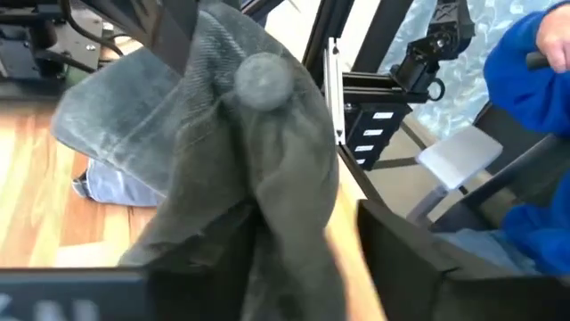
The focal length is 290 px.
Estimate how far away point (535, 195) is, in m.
0.74
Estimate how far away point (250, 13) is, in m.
0.36
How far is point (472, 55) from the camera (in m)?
1.98
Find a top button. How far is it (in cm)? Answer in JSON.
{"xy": [261, 79], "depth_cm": 8.9}
